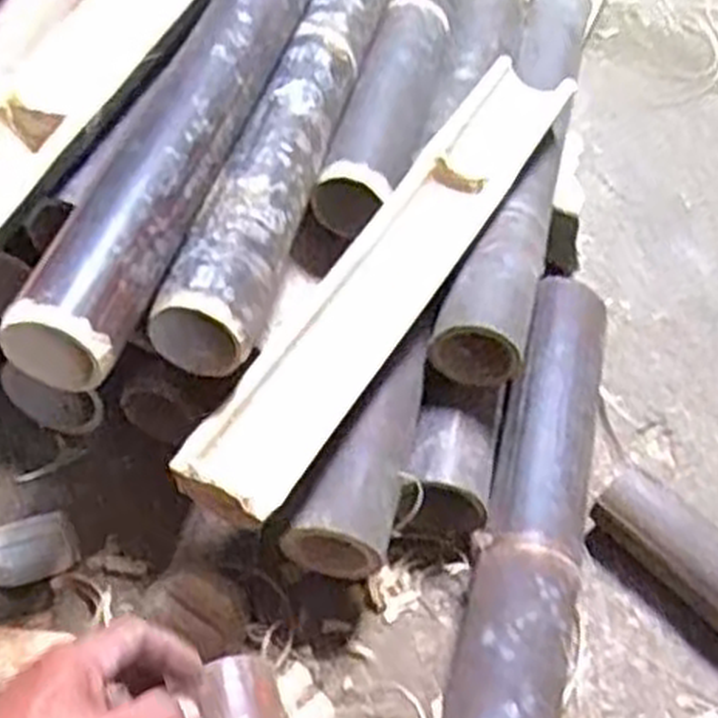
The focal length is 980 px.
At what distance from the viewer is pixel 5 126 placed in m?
0.609

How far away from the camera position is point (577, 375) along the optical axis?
0.714 metres

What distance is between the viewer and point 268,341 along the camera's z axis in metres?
0.621

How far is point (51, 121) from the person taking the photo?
0.594m

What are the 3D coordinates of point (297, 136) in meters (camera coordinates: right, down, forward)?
(-0.041, -0.149, 0.655)

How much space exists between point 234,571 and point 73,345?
0.649ft

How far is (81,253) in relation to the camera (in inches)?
20.50

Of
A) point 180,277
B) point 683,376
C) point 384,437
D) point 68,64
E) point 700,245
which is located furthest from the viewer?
point 700,245

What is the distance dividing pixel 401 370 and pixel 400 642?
0.175 m

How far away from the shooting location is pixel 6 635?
560 millimetres

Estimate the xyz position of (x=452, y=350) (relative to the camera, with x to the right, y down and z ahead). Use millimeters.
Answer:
(63, -6, 661)

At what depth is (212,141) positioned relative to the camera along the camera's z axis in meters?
0.601

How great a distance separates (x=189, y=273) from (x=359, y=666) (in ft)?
0.873

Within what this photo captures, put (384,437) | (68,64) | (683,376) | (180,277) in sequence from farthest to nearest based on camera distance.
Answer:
1. (683,376)
2. (68,64)
3. (384,437)
4. (180,277)

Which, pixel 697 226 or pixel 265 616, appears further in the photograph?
pixel 697 226

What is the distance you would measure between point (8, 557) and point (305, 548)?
19.3 centimetres

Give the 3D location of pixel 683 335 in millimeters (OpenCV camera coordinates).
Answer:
(276, -20, 844)

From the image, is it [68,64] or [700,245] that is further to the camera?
[700,245]

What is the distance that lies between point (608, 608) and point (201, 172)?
38.9 centimetres

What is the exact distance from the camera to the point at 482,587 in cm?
60.6

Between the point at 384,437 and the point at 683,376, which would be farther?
the point at 683,376

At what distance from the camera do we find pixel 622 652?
63.8cm
